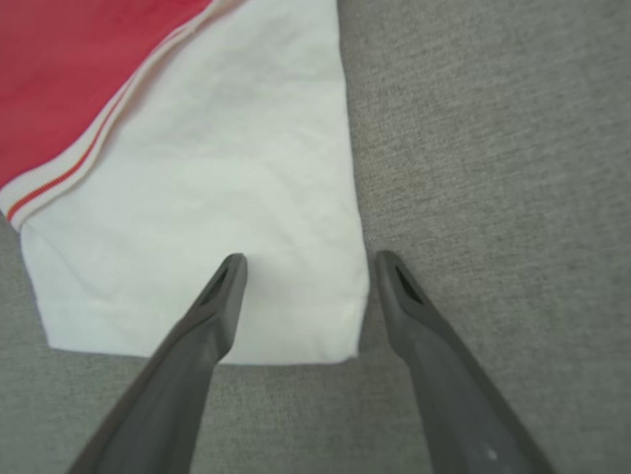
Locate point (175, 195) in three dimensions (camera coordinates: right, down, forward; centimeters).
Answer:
(-5.1, -1.5, 11.5)

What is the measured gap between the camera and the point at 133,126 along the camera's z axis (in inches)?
4.60

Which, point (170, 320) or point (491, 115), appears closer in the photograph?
point (491, 115)

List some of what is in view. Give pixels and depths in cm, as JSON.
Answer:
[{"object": "sleeve", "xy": [219, 164], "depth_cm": 11.2}]

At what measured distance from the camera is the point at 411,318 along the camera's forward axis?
7.9 centimetres

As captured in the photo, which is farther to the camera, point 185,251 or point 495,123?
point 185,251

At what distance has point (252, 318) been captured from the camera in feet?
0.34

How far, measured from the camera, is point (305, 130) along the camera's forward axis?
4.13 inches

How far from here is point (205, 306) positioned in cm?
8.3

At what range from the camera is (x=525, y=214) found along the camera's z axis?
8.6 centimetres

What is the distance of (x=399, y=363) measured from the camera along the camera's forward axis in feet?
0.31

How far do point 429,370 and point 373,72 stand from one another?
8.6 centimetres

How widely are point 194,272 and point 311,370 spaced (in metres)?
0.05

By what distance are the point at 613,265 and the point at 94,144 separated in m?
0.17

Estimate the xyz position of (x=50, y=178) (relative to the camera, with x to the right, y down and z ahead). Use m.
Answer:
(-0.105, -0.023, 0.121)

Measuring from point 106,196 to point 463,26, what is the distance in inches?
5.34

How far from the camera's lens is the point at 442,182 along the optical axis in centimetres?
9.3
